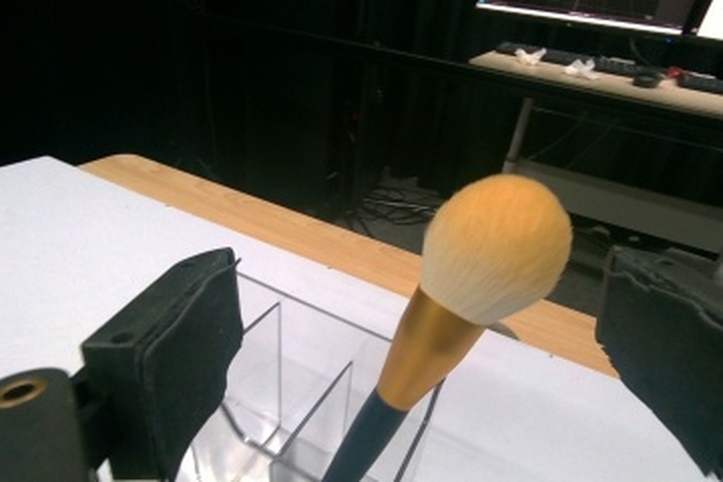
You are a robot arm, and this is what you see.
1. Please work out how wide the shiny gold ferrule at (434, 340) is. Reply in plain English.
The estimated width of the shiny gold ferrule at (434, 340) is 2.3 centimeters.
